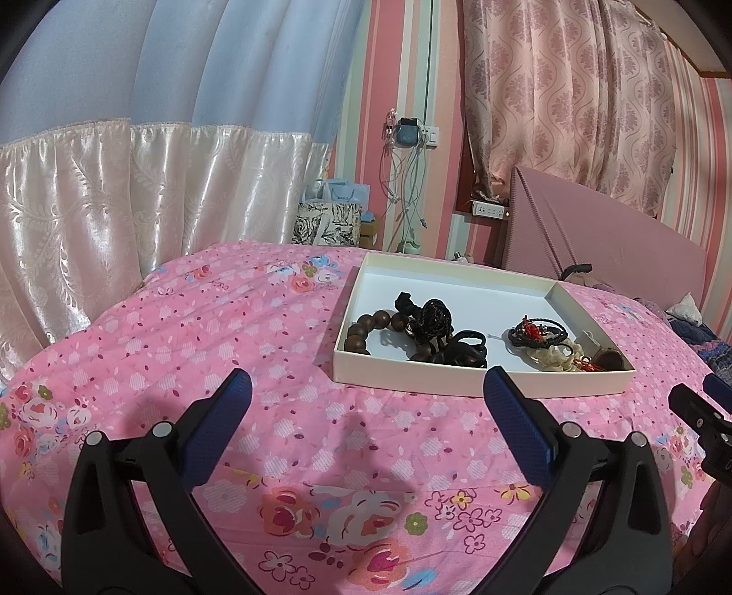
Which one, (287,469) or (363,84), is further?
(363,84)

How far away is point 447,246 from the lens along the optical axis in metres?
1.200

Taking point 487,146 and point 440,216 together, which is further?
point 440,216

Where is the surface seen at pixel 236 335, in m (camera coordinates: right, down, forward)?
(-0.118, 0.039, 0.241)

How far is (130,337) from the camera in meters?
0.219

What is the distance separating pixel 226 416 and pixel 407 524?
11.9 cm

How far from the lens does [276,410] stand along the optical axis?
18.8 cm

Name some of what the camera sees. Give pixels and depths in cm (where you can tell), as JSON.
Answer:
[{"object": "brown bead bracelet", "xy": [366, 327]}, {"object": "shallow white tray", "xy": [414, 377], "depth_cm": 20.9}]

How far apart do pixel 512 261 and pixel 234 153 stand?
105.3cm

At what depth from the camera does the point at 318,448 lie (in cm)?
16.4

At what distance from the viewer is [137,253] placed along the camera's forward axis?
0.309 m

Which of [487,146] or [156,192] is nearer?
[156,192]

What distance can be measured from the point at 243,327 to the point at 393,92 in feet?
3.707

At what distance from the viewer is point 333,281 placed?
1.279 ft

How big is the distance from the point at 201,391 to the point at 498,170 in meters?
1.262

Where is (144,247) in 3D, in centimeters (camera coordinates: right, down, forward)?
(-34.4, -7.0, 34.0)

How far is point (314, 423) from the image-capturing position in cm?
18.3

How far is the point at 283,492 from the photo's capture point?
0.130 metres
